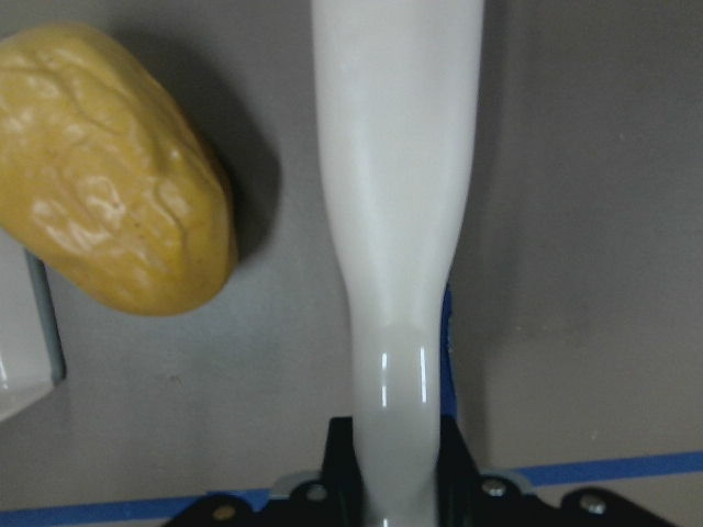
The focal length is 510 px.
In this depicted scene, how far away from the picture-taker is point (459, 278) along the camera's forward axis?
196 millimetres

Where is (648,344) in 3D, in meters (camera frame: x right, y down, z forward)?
(0.117, 0.034, 0.203)

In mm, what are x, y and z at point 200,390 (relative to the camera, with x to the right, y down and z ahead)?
(-63, 52, 204)

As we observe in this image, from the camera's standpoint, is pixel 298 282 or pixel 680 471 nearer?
pixel 298 282

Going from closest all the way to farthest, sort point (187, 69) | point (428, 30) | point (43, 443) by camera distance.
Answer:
1. point (428, 30)
2. point (187, 69)
3. point (43, 443)

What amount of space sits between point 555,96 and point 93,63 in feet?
0.491

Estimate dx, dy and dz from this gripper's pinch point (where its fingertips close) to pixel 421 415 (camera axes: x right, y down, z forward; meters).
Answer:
(0.005, -0.020, -0.029)

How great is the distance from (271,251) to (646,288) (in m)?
0.146

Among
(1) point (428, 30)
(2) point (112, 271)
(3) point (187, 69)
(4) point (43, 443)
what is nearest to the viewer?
(1) point (428, 30)

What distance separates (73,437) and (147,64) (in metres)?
0.151

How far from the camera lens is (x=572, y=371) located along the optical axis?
205 mm

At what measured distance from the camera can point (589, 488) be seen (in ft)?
0.359

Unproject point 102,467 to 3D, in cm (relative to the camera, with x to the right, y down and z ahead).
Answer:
(-10.7, 8.7, 21.1)

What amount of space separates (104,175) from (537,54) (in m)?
0.147

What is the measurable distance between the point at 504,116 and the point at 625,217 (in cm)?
6.1

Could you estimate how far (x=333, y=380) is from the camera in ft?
0.671

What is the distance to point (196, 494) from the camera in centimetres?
21.5

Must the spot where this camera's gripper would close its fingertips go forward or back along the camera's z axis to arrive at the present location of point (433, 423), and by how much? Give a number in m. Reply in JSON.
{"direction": "back", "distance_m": 0.027}

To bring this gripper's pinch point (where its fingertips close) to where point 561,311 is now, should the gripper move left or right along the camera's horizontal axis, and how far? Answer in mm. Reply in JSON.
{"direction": "right", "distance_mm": 69}

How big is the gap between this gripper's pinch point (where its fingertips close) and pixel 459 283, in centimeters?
6.9

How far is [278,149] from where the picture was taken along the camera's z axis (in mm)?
184

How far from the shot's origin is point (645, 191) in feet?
0.623

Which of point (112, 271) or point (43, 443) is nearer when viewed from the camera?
point (112, 271)

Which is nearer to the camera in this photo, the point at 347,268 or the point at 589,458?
the point at 347,268

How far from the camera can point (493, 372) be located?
0.672 feet

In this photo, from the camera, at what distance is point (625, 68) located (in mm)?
180

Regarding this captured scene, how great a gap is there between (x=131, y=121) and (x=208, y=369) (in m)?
0.102
